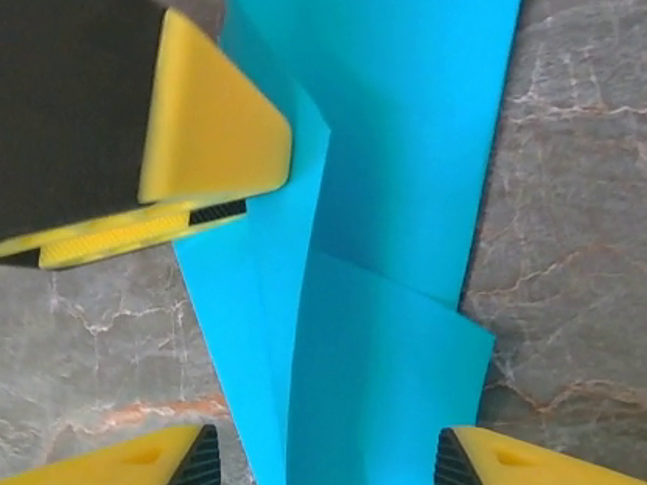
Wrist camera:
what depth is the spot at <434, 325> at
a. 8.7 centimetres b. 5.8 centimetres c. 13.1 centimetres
c
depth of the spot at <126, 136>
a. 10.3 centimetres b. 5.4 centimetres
a
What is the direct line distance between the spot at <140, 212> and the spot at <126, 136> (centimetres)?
1.5 centimetres
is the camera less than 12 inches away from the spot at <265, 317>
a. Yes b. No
a
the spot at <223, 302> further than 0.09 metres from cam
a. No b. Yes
b
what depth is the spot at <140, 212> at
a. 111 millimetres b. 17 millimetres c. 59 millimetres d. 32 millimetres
a
